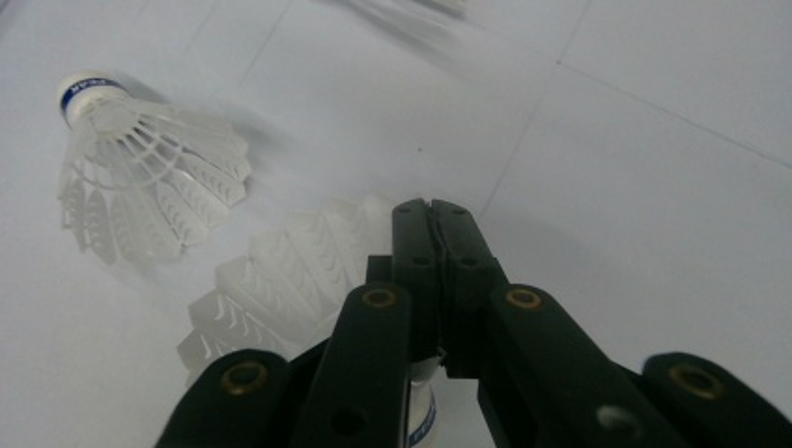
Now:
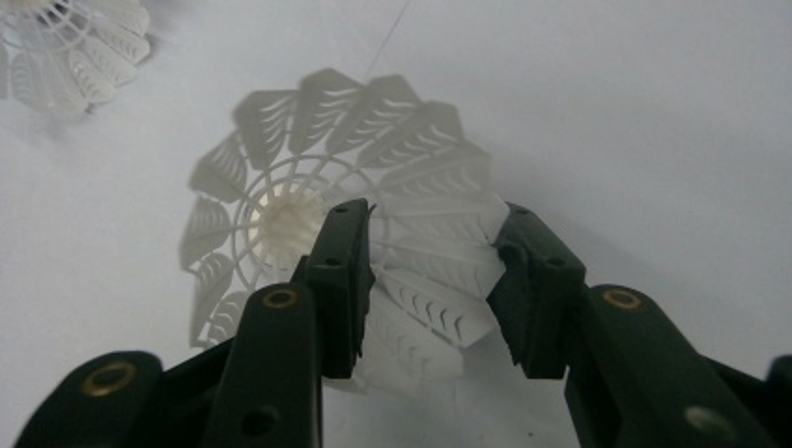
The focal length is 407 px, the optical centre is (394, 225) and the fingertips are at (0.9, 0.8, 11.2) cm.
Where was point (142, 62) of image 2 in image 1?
[236, 204]
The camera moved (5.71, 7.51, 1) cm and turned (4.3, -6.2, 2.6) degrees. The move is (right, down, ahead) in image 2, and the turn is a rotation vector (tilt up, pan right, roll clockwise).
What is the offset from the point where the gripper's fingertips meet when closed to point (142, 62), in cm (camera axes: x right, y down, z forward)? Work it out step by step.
Match in image 1: (236, 204)
Lens distortion: small
Without the rotation = (236, 204) rotated by (-4.3, 6.2, -2.6) degrees = (285, 241)
Parallax in y = 241 - 62 = 179 px
Pixels from centre = 241 - 225 = 16 px
Depth = (focal length × move down - pixels from centre × move ahead) / parallax = (407 × 7.51 - 16 × 1) / 179 = (3056.57 - 16) / 179 = 3040.57 / 179 = 17.0 cm
Right of the camera = (x - centre x) × depth / focal length = (142 - 394) × 17.0 / 407 = -10.5 cm
Down from the camera = (y - centre y) × depth / focal length = (62 - 225) × 17.0 / 407 = -6.8 cm
From the fingertips = (right, down, depth) - fingertips = (-10.5, -6.8, 17.0) - (0.9, 0.8, 11.2) = (-11.4, -7.6, 5.8) cm
Between the fingers? no
